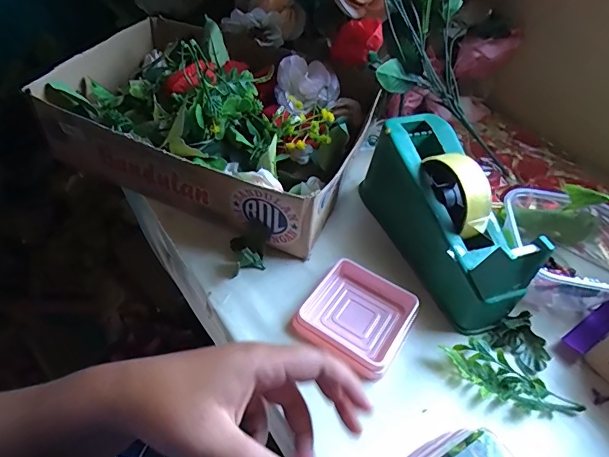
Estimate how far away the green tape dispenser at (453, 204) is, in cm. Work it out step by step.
Edges: (378, 137), (520, 300)
Actual span ≈ 21.7 cm
Apparent span = √((520 - 378)² + (300 - 137)²) = 216 px
Focal length ≈ 420 px
Distance from the camera = focal length × actual span / apparent span = 420 × 21.7 / 216 = 42.2 cm
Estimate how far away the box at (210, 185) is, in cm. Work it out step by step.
Edges: (25, 86), (332, 210)
Actual span ≈ 40.4 cm
Apparent span = √((332 - 25)² + (210 - 86)²) = 331 px
Distance from the camera = focal length × actual span / apparent span = 420 × 40.4 / 331 = 51.3 cm
